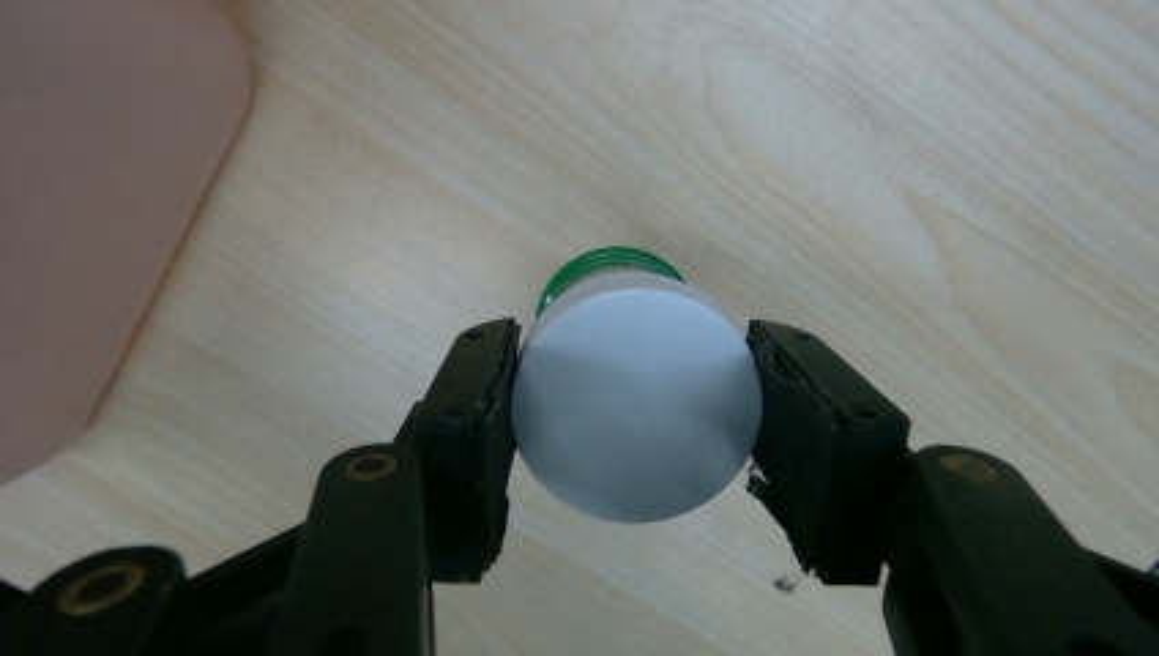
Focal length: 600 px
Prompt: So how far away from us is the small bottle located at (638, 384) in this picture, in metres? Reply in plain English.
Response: Measured from the camera, the small bottle located at (638, 384) is 0.087 m away.

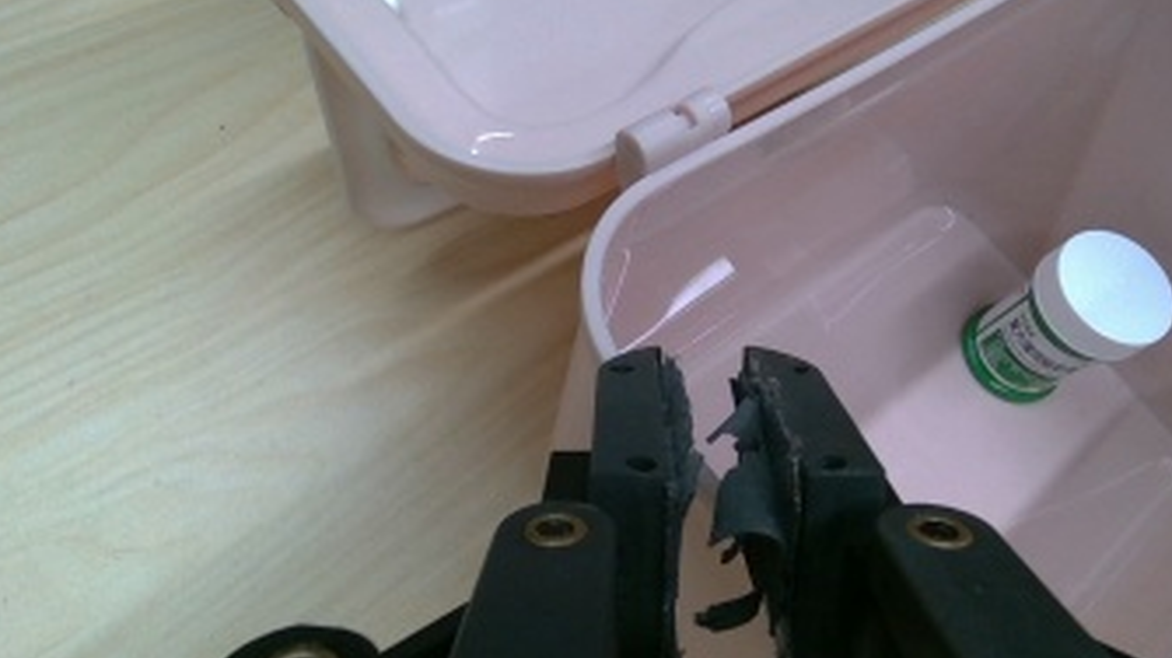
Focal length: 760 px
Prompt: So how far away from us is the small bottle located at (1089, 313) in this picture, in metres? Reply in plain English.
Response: Measured from the camera, the small bottle located at (1089, 313) is 0.228 m away.

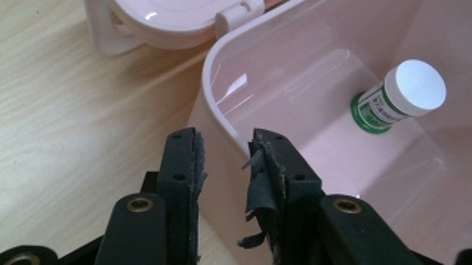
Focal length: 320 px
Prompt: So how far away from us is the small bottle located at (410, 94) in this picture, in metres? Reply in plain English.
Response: Measured from the camera, the small bottle located at (410, 94) is 0.225 m away.

